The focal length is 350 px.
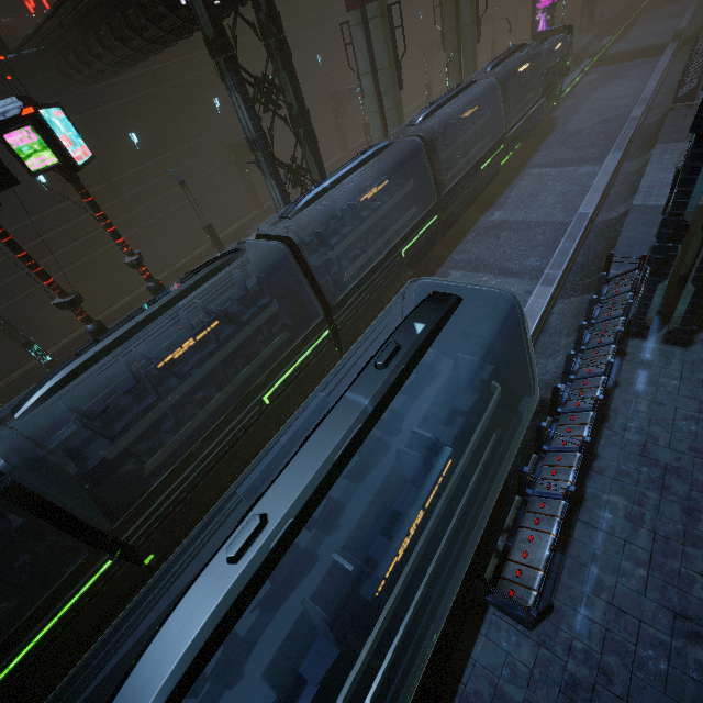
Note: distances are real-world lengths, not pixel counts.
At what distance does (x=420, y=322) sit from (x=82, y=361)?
23.8 feet

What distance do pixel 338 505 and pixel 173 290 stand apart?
669cm

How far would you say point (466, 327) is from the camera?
7004 mm

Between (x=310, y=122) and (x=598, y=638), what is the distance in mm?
18035

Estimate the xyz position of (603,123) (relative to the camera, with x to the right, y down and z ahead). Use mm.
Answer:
(17930, -16211, 25000)

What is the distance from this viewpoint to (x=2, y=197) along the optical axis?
17.6 metres

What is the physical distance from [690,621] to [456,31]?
31.8 m

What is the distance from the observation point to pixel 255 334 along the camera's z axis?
12.9m

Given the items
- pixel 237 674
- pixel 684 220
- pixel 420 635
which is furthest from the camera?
pixel 684 220

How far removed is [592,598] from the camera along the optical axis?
6.50m

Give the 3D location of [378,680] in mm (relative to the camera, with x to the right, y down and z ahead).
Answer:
(345, 4219, 4508)

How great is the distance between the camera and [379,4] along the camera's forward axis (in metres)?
16.6

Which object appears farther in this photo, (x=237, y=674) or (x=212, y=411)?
(x=212, y=411)

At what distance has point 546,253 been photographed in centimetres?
1608

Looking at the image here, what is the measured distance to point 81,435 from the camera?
8.77 metres

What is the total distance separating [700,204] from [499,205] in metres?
8.81

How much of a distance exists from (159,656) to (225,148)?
29.4m

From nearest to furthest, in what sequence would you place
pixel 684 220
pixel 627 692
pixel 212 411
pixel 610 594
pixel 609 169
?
pixel 627 692 < pixel 610 594 < pixel 684 220 < pixel 212 411 < pixel 609 169

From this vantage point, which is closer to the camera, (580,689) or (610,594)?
(580,689)

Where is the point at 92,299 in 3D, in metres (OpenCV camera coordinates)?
(-15.95, -3.22, 21.67)

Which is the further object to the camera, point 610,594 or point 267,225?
point 267,225

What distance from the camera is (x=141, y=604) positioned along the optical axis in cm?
971

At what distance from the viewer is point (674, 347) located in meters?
9.70
